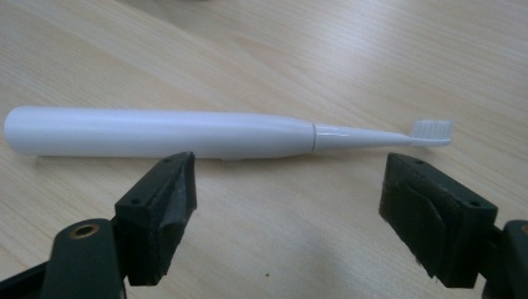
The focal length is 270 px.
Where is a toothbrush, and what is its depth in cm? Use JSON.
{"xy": [46, 131], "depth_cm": 13.5}
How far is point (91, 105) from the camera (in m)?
0.167
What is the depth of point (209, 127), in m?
0.142
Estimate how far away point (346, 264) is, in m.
0.134
